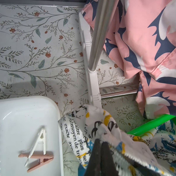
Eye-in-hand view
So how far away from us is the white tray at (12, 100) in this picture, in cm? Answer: about 23.2 centimeters
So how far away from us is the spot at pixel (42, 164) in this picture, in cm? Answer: about 25.6 centimeters
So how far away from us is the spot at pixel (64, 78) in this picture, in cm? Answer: about 32.0 centimeters
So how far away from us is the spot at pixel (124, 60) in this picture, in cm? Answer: about 25.6 centimeters
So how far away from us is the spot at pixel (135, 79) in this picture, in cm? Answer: about 33.6 centimeters
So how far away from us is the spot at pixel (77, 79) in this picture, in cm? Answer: about 32.2 centimeters
